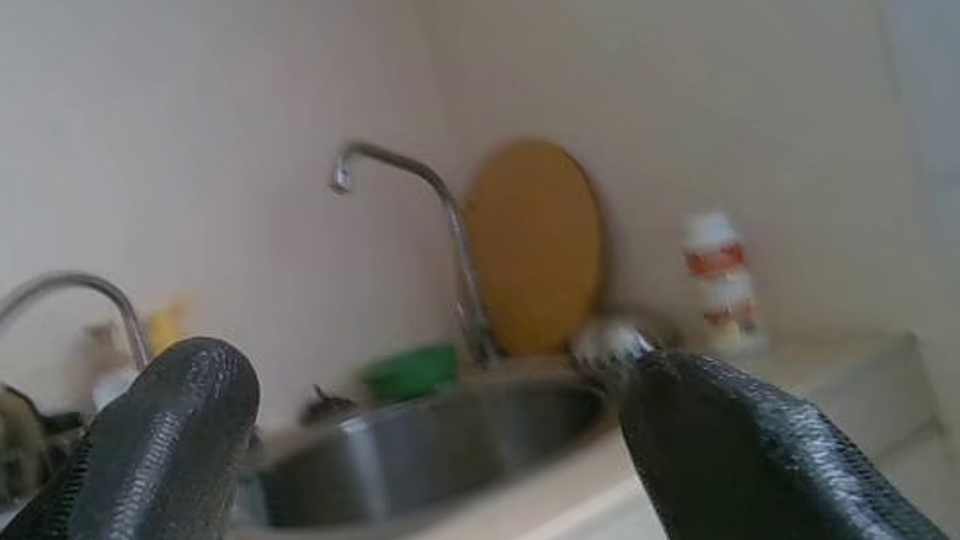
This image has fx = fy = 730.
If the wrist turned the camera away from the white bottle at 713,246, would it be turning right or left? left
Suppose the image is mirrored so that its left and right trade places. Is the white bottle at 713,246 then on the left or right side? left
